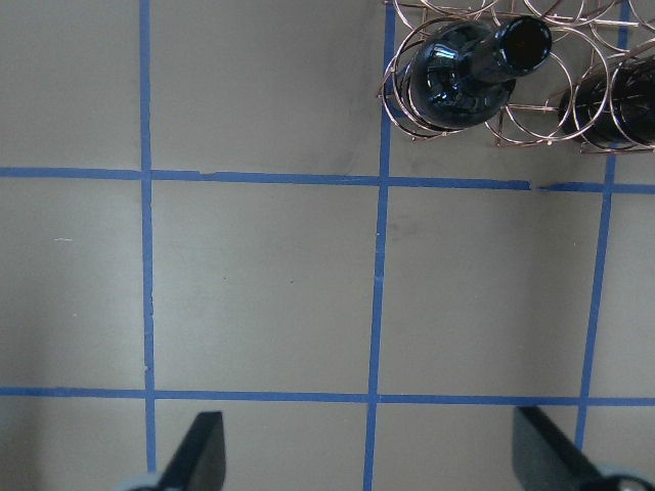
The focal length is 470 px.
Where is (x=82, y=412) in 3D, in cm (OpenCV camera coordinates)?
(-27.7, 18.8, 51.9)

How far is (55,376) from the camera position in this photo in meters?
0.51

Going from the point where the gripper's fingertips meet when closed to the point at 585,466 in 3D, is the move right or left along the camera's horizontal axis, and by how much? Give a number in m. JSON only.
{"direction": "right", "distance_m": 0.048}

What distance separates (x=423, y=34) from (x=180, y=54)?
0.24 metres

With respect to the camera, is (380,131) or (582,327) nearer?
(380,131)

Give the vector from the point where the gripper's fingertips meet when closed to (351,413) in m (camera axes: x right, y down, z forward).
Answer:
(0.009, 0.131, 0.367)

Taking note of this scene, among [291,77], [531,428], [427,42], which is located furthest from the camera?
[291,77]

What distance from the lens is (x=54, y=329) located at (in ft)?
1.66

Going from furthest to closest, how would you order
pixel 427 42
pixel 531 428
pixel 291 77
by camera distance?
pixel 291 77, pixel 427 42, pixel 531 428

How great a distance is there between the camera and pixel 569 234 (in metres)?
0.50

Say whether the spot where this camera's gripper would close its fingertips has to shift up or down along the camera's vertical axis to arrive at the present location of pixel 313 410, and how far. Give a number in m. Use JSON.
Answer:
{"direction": "down", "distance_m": 0.127}

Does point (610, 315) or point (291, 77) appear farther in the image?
point (610, 315)

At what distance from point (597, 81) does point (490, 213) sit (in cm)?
15.5

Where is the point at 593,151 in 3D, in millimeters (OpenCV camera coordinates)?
(264, -92, 481)

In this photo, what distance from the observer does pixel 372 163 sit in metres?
0.49

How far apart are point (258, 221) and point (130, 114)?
0.17 metres

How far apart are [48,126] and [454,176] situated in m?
0.42

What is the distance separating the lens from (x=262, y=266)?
1.643ft

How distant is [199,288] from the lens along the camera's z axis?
0.50m

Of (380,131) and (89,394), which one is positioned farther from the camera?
(89,394)

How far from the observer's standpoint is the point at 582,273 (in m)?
0.51

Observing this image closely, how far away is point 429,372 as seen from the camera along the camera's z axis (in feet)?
1.71

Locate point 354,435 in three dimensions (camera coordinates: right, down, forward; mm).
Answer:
(23, 217, 530)

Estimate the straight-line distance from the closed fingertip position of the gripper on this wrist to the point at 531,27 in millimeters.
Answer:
197

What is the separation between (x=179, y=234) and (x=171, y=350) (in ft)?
0.42

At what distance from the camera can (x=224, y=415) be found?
52.4 centimetres

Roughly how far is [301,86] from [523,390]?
40.7 centimetres
